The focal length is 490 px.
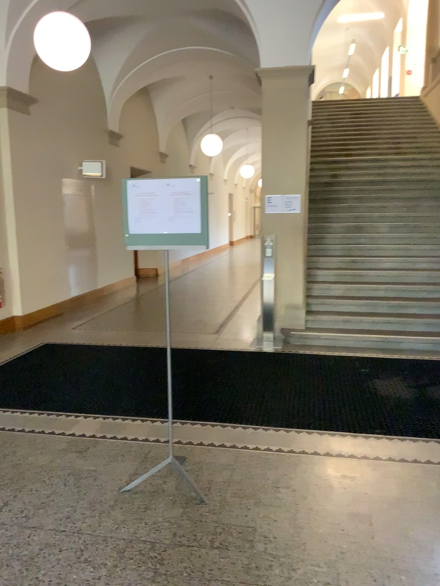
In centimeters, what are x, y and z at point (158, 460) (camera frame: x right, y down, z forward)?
(-40, 113, 319)

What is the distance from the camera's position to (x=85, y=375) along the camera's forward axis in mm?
4816

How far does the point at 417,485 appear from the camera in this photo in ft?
9.43

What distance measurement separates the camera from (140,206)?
9.00 feet

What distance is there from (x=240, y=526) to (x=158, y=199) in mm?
1792

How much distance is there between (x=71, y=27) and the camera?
4.34m

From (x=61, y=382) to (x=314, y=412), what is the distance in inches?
93.1

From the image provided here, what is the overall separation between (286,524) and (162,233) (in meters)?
1.68

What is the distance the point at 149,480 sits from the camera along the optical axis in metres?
2.94

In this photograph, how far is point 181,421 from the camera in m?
3.78

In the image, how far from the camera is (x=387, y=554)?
7.58 ft

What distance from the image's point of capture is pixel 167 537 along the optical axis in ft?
7.97

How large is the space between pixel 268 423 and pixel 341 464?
2.43ft

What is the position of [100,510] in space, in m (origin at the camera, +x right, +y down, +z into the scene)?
(-0.64, 1.22, 2.66)

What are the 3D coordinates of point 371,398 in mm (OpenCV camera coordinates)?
(1301, 956, 4180)

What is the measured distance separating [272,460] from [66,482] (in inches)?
50.8

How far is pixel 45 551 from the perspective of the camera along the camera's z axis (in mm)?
2344

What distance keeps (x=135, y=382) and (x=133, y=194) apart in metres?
2.38
